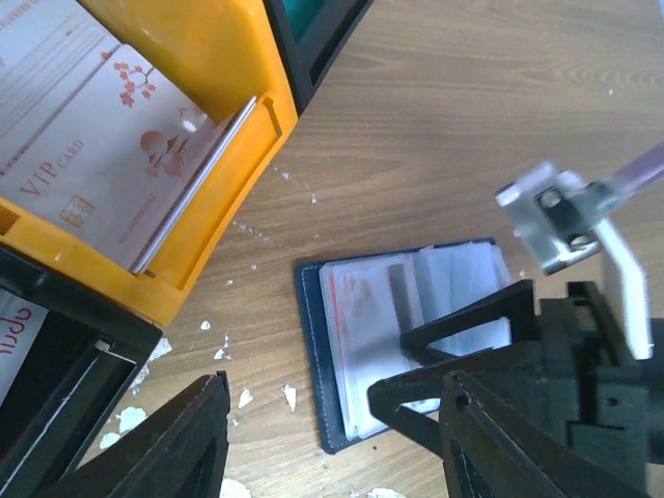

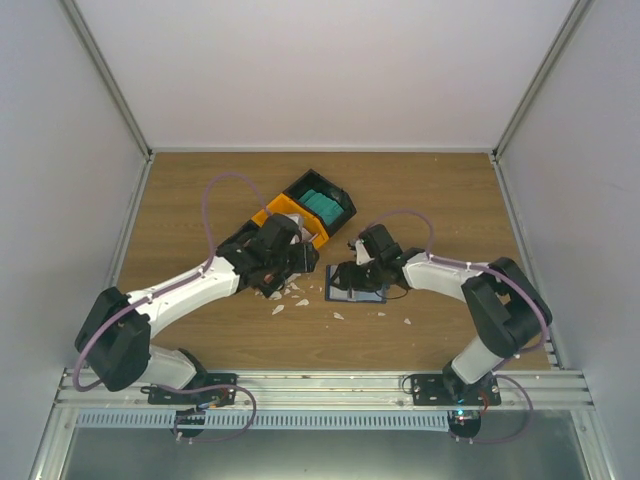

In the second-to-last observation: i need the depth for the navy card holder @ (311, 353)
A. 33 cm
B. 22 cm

B

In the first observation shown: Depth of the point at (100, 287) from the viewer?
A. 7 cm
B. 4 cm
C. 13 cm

C

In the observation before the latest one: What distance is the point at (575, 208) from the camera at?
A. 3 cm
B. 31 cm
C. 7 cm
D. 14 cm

D

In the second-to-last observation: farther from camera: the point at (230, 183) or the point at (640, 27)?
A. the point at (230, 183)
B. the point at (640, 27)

B

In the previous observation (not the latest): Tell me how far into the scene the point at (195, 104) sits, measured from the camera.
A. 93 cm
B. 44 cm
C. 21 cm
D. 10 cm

C

